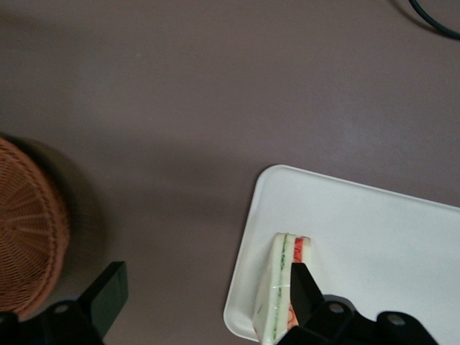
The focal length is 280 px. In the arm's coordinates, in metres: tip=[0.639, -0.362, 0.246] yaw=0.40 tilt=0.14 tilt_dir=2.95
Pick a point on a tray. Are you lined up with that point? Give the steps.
Tray: at (385, 253)
Spot straight below the gripper: (241, 197)
Gap right in the image ≈ 0.202 m
Gap up in the image ≈ -0.078 m
Image right, in the arm's axes = (cos(yaw), sin(yaw)) = (cos(0.40), sin(0.40)) = (0.921, 0.389)
Image up, in the arm's axes = (-sin(yaw), cos(yaw)) = (-0.389, 0.921)
Move = gap right × image right + gap up × image up = 0.202 × (0.921, 0.389) + (-0.078) × (-0.389, 0.921) = (0.216, 0.007) m
New position = tip + move = (0.639, -0.362) + (0.216, 0.007) = (0.855, -0.355) m
Length of the move = √(0.216² + 0.007²) = 0.216 m
Lined up (within 0.02 m)? 0.216 ≥ 0.02, so no
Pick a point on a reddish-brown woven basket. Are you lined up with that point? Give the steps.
Reddish-brown woven basket: at (34, 222)
Spot straight below the gripper: (241, 197)
Gap right in the image ≈ -0.317 m
Gap up in the image ≈ -0.040 m
Image right, in the arm's axes = (cos(yaw), sin(yaw)) = (cos(0.40), sin(0.40)) = (0.921, 0.389)
Image up, in the arm's axes = (-sin(yaw), cos(yaw)) = (-0.389, 0.921)
Move = gap right × image right + gap up × image up = -0.317 × (0.921, 0.389) + (-0.040) × (-0.389, 0.921) = (-0.276, -0.160) m
New position = tip + move = (0.639, -0.362) + (-0.276, -0.160) = (0.363, -0.522) m
Length of the move = √((-0.276)² + (-0.160)²) = 0.319 m
Lined up (within 0.02 m)? 0.319 ≥ 0.02, so no
